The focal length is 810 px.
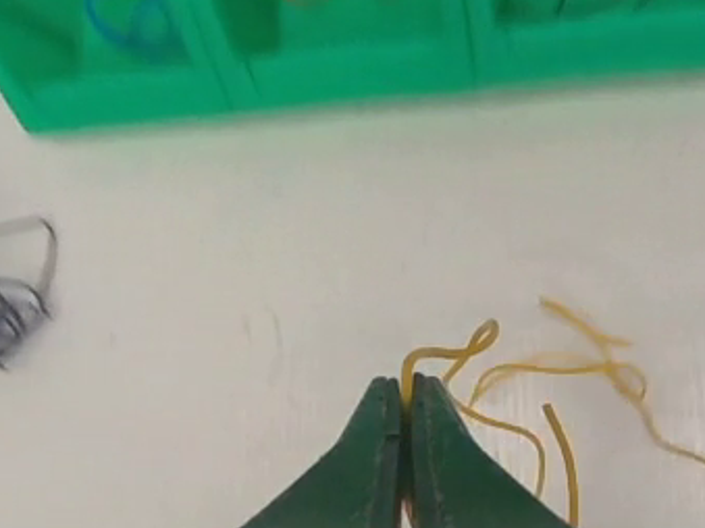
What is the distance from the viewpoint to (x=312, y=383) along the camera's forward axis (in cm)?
39.6

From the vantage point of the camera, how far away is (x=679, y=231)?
13.90 inches

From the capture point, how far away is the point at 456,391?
1.221 feet

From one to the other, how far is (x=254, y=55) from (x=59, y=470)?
0.236 metres

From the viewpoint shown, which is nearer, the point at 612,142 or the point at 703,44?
the point at 703,44

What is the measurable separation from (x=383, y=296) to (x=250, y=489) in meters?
0.114

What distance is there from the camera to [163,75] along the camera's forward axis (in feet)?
1.322

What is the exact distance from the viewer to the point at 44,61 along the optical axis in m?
0.444

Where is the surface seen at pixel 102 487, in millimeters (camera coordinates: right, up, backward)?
(-128, -115, -422)

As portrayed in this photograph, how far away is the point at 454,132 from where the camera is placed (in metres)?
0.396

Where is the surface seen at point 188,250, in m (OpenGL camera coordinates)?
(-0.085, 0.007, -0.431)

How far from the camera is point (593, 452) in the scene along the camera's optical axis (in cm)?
34.7

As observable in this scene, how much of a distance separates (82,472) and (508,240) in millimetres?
249

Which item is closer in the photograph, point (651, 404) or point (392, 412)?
point (392, 412)

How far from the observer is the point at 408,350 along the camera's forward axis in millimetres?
383

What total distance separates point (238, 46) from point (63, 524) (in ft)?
0.846

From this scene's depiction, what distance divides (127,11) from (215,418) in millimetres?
231

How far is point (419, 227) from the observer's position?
15.47 inches

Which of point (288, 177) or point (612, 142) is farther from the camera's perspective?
point (288, 177)

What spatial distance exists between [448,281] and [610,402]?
0.304 ft

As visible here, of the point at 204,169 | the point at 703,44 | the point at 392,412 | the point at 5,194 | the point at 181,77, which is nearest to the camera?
the point at 392,412

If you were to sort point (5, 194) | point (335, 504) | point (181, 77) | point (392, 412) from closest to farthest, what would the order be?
point (335, 504) → point (392, 412) → point (181, 77) → point (5, 194)

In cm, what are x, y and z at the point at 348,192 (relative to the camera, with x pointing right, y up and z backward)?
(-0.2, 3.6, -40.8)
